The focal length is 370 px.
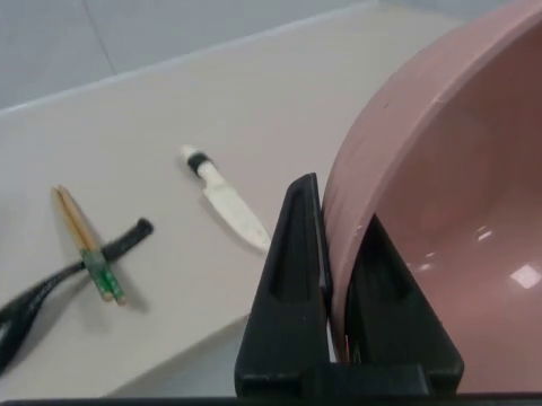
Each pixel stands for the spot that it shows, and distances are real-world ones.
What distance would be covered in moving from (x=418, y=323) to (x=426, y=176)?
0.259ft

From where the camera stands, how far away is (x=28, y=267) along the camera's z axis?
1.120 ft

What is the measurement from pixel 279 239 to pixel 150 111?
0.513 m

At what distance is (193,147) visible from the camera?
454mm

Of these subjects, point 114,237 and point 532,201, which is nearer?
point 532,201

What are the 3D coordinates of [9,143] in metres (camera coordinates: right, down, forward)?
(-0.341, -0.078, 0.509)

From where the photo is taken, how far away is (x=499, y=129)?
0.126m

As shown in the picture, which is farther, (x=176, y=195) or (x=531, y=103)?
(x=176, y=195)

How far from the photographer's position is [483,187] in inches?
5.51

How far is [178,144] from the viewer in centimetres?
47.5

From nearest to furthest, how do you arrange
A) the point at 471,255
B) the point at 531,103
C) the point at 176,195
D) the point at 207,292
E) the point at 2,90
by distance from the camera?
the point at 531,103 → the point at 471,255 → the point at 207,292 → the point at 176,195 → the point at 2,90

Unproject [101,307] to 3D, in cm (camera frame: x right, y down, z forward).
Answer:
(-13.4, 8.3, 30.3)

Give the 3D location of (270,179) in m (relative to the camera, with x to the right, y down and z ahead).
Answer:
(0.001, -0.026, 0.408)

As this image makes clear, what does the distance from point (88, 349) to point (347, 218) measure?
27.0cm

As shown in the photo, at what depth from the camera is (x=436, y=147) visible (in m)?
0.127

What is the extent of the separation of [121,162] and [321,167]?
0.776ft

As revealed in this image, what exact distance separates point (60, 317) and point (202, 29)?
59.4cm

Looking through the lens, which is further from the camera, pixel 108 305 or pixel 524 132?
pixel 108 305

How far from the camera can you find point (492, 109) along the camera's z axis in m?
0.121

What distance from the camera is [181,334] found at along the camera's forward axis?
0.916ft

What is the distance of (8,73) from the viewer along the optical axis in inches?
24.19

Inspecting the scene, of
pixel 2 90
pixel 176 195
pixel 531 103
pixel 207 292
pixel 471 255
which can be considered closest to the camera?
pixel 531 103

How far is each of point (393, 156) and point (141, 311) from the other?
27.6cm
